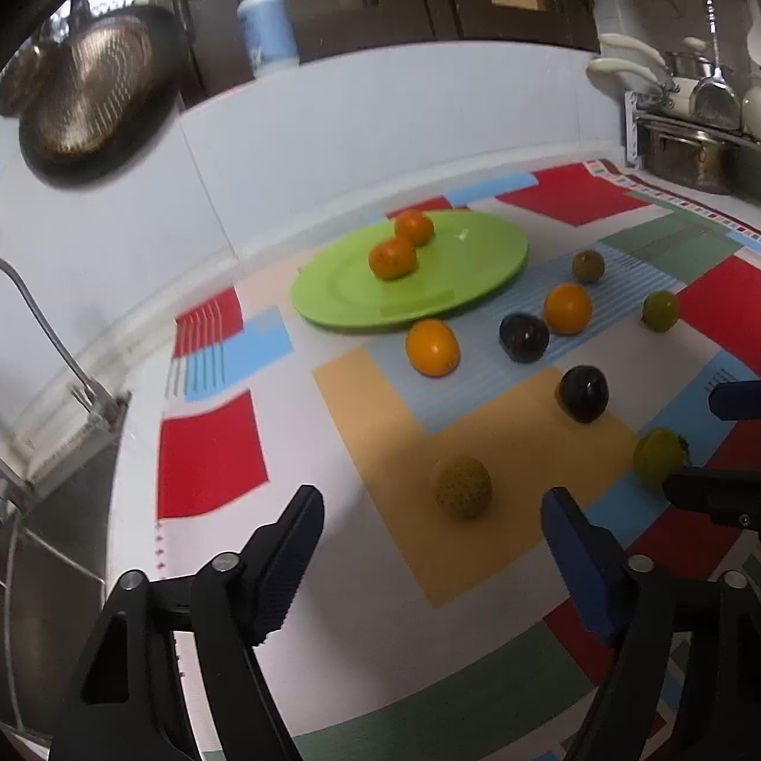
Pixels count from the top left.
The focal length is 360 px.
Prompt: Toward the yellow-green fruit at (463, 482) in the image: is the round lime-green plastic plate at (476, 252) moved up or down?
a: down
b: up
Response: a

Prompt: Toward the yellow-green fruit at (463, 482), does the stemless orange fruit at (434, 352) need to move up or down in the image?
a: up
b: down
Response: b

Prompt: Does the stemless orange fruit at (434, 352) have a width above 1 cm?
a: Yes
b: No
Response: a

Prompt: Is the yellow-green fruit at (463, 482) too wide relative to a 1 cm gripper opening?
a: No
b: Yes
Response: b

